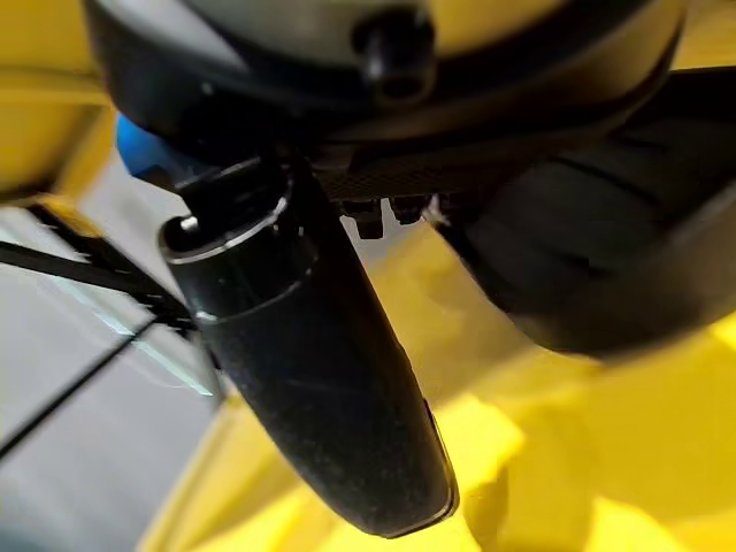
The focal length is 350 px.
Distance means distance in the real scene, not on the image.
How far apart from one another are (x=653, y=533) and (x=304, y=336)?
0.382 feet

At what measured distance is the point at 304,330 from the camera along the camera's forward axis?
0.061 m

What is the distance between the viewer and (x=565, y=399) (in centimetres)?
14.3

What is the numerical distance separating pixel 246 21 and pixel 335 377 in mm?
55

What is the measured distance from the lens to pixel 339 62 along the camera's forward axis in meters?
0.047

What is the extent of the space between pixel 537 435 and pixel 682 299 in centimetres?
7.1

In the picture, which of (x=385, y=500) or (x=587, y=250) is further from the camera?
(x=587, y=250)

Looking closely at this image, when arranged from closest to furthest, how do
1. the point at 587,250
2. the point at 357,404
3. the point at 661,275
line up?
the point at 357,404 < the point at 661,275 < the point at 587,250

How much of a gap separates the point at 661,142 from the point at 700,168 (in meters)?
0.026

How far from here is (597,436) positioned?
0.413 ft

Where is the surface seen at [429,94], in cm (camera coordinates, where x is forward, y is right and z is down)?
(5.1, 0.9, -2.8)

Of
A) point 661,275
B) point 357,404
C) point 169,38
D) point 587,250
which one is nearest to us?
point 169,38

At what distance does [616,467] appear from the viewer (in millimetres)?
116

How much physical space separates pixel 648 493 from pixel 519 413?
0.052 m

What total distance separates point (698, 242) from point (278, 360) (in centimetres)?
13.3

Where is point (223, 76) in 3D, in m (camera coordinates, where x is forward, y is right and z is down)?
(0.048, -0.020, -0.029)

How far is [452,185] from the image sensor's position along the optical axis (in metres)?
0.074

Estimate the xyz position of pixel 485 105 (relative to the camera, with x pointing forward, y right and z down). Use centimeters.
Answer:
(5.2, 1.8, -2.7)

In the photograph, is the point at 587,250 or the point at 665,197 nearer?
the point at 665,197

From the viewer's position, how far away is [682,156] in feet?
0.410

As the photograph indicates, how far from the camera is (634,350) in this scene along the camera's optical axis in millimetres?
134

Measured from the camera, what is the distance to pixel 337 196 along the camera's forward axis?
3.06 inches

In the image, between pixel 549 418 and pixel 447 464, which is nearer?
pixel 447 464
